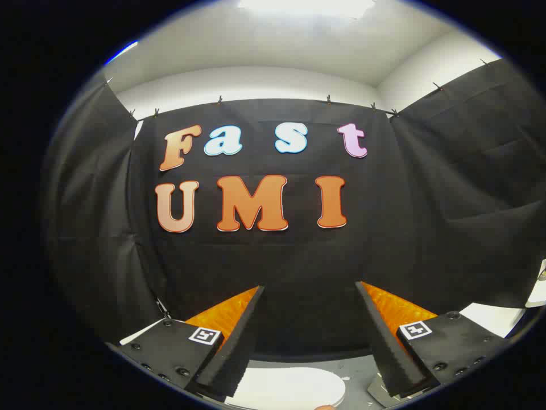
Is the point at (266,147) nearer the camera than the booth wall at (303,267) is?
Nope.
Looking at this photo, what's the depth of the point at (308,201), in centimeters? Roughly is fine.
About 99 cm from the camera.
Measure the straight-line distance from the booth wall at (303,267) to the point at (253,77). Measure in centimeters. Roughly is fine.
~282 cm
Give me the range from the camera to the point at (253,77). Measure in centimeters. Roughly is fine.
It's 204 cm away.
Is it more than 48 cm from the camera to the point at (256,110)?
Yep.
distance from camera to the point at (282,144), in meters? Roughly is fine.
It's roughly 1.07 m from the lens.
